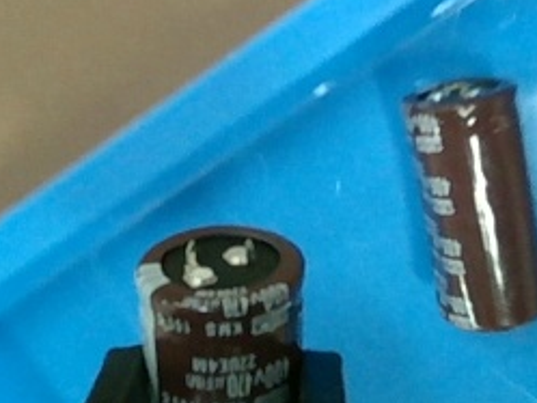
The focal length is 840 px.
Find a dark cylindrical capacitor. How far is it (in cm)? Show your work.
Location: (221, 285)
Endpoints: (149, 372), (298, 372)
Size in pixels = 298 − 149 = 149 px
Real size ≈ 2.7 cm
Depth = focal length × real size ÷ size in pixels = 840 × 2.7 ÷ 149 = 15.2 cm
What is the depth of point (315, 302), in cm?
24.7
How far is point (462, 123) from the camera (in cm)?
20.3
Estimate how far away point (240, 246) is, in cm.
15.9
